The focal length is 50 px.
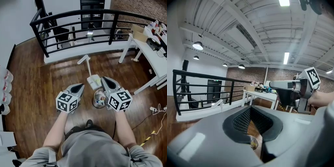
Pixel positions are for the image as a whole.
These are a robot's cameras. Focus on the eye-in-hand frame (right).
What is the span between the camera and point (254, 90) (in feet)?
4.415

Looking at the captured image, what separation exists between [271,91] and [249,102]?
1182mm

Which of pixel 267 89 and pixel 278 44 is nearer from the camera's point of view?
pixel 267 89

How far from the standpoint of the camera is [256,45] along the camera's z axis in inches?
89.49

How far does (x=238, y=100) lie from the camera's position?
1891mm

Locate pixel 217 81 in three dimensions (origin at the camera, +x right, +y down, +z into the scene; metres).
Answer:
(-4.334, -0.170, 5.666)

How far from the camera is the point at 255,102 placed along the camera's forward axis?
93.05 inches

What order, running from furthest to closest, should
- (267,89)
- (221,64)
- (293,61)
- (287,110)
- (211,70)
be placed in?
(221,64), (211,70), (293,61), (287,110), (267,89)

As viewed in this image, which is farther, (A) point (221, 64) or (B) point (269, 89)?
(A) point (221, 64)

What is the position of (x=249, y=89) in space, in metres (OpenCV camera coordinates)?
(-0.012, 0.153, 1.241)

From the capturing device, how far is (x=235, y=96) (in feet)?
5.550

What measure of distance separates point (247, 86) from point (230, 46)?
115.31 inches

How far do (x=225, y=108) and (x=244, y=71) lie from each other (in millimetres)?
4305

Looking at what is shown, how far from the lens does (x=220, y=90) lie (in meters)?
6.275

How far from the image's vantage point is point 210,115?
903mm

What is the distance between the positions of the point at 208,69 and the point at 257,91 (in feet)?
18.234

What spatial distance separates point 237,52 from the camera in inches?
121.89
